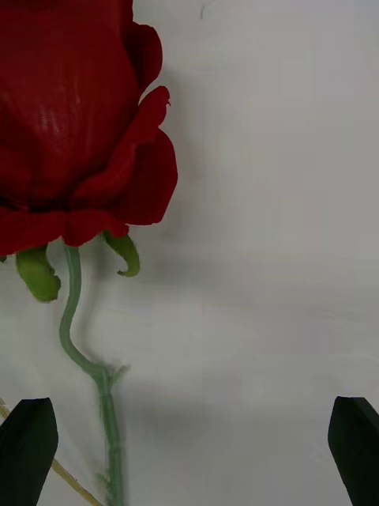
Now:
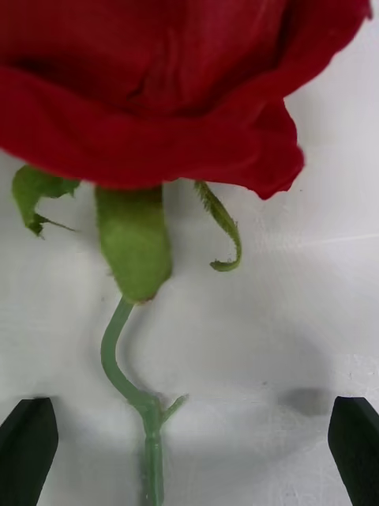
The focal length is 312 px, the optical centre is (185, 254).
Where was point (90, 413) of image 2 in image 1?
[59, 381]
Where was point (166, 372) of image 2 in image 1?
[109, 348]
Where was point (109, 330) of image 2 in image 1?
[64, 321]
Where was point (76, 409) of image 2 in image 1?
[49, 378]
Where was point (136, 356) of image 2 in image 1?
[86, 338]
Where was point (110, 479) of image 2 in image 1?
[80, 428]
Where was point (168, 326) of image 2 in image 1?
[105, 315]
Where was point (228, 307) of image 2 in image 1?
[147, 299]
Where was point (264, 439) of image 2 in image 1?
[188, 393]
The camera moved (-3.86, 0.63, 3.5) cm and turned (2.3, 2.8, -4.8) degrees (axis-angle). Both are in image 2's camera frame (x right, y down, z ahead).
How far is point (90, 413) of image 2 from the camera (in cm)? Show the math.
Match in image 1: (59, 381)
Lens distortion: small
With the camera's turn undone = (59, 381) rotated by (-2.3, -2.8, 4.8) degrees = (27, 387)
Disparity in x = 27 - 90 = -63 px
Pixels from centre = 27 - 185 = -158 px
Depth = (focal length × move right - pixels from centre × move ahead) / disparity = (312 × (-3.86) - (-158) × 3.5) / (-63) = (-1204.32 - (-553)) / (-63) = -651.32 / (-63) = 10.3 cm
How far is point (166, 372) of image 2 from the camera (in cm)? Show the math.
Match in image 1: (109, 348)
Lens distortion: small
With the camera's turn undone = (109, 348) rotated by (-2.3, -2.8, 4.8) degrees = (83, 356)
Disparity in x = 83 - 166 = -83 px
Pixels from centre = 83 - 185 = -102 px
Depth = (focal length × move right - pixels from centre × move ahead) / disparity = (312 × (-3.86) - (-102) × 3.5) / (-83) = (-1204.32 - (-357)) / (-83) = -847.32 / (-83) = 10.2 cm
